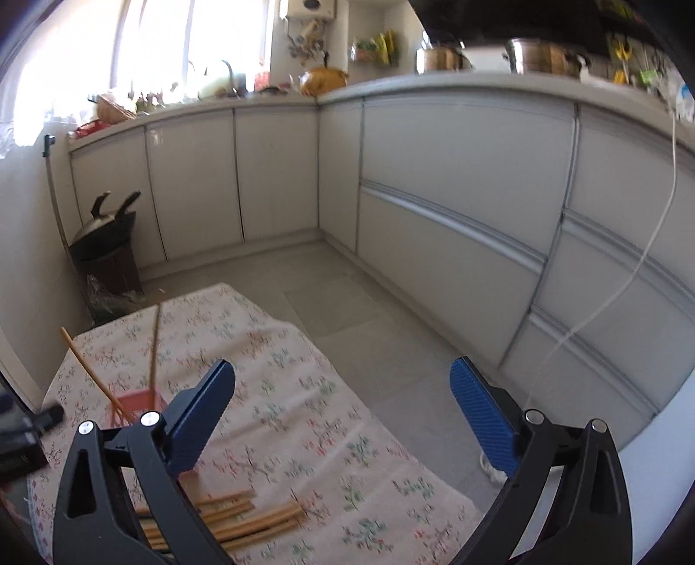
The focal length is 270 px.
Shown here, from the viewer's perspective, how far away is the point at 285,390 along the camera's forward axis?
0.366 metres

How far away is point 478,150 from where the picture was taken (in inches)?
19.70

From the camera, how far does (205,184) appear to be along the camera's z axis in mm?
1021

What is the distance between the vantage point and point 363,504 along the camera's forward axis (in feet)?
0.744

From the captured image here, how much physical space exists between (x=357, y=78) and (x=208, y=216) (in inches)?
46.61

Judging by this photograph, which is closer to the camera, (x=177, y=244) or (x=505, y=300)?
(x=505, y=300)

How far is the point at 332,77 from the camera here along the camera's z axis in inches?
37.56

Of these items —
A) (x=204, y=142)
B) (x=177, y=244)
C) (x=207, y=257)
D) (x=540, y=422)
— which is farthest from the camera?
(x=207, y=257)

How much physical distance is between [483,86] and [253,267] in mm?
1154

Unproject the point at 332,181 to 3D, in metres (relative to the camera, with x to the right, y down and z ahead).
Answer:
(-0.046, -0.486, 1.158)

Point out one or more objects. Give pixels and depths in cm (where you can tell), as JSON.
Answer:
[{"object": "holder", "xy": [134, 406], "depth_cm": 22.2}, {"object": "grey tiled floor", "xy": [369, 313], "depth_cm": 95.8}, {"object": "cloth", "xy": [313, 417], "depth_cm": 33.0}, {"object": "pan", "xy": [106, 243]}]

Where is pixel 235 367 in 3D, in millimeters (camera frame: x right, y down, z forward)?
(-176, 130, 399)

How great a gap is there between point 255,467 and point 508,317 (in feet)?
1.974

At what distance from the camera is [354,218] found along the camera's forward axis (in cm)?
107.9

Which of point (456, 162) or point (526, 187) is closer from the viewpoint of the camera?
point (526, 187)

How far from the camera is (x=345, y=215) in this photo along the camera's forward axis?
1136mm

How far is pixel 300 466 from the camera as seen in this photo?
26.7 cm

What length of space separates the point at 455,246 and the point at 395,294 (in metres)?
0.393
